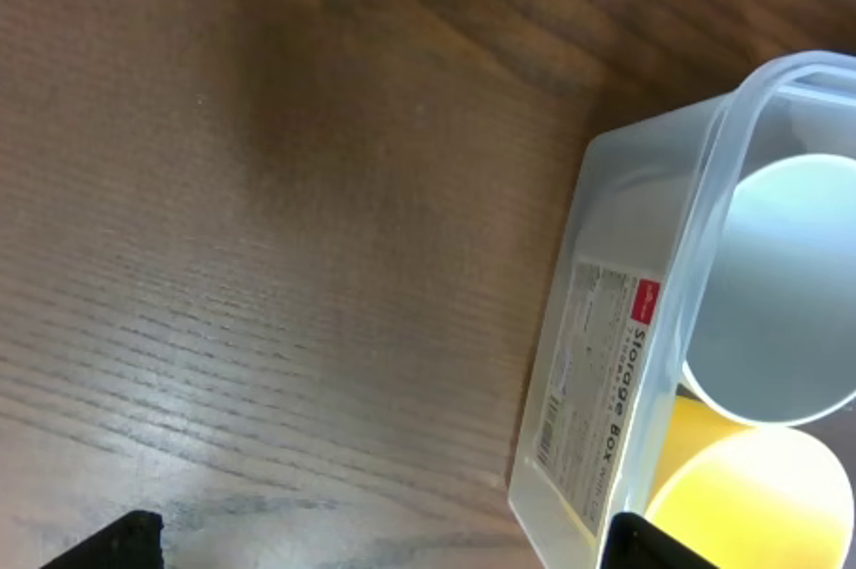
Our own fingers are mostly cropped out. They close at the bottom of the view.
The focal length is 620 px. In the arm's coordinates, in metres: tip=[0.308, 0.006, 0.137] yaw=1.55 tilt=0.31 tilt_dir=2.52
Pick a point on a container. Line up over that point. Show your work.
Container: pixel (824, 102)
Where the gripper would land: (304, 338)
Error right in the image ≈ 0.126 m
Error up in the image ≈ 0.080 m
Image right, in the arm's axes = (cos(yaw), sin(yaw)) = (cos(1.55), sin(1.55)) = (0.021, 1.000)
Image up, in the arm's axes = (-sin(yaw), cos(yaw)) = (-1.000, 0.021)
Move = error right × image right + error up × image up = 0.126 × (0.021, 1.000) + 0.080 × (-1.000, 0.021) = (-0.077, 0.128) m
Target = tip + move = (0.308, 0.006) + (-0.077, 0.128) = (0.231, 0.134) m
Length of the move = √((-0.077)² + 0.128²) = 0.149 m
Already lined up (within 0.02 m)? 0.149 ≥ 0.02, so no
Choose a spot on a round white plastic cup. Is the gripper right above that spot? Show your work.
Round white plastic cup: pixel (804, 315)
Where the gripper would land: (304, 338)
Error right in the image ≈ 0.161 m
Error up in the image ≈ 0.018 m
Image right, in the arm's axes = (cos(yaw), sin(yaw)) = (cos(1.55), sin(1.55)) = (0.021, 1.000)
Image up, in the arm's axes = (-sin(yaw), cos(yaw)) = (-1.000, 0.021)
Move = error right × image right + error up × image up = 0.161 × (0.021, 1.000) + 0.018 × (-1.000, 0.021) = (-0.015, 0.161) m
Target = tip + move = (0.308, 0.006) + (-0.015, 0.161) = (0.293, 0.167) m
Length of the move = √((-0.015)² + 0.161²) = 0.162 m
Lined up (within 0.02 m)? 0.162 ≥ 0.02, so no
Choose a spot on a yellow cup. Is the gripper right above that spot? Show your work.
Yellow cup: pixel (753, 500)
Where the gripper would land: (304, 338)
Error right in the image ≈ 0.141 m
Error up in the image ≈ -0.041 m
Image right, in the arm's axes = (cos(yaw), sin(yaw)) = (cos(1.55), sin(1.55)) = (0.021, 1.000)
Image up, in the arm's axes = (-sin(yaw), cos(yaw)) = (-1.000, 0.021)
Move = error right × image right + error up × image up = 0.141 × (0.021, 1.000) + (-0.041) × (-1.000, 0.021) = (0.044, 0.140) m
Target = tip + move = (0.308, 0.006) + (0.044, 0.140) = (0.352, 0.146) m
Length of the move = √(0.044² + 0.140²) = 0.147 m
Lined up (within 0.02 m)? 0.147 ≥ 0.02, so no
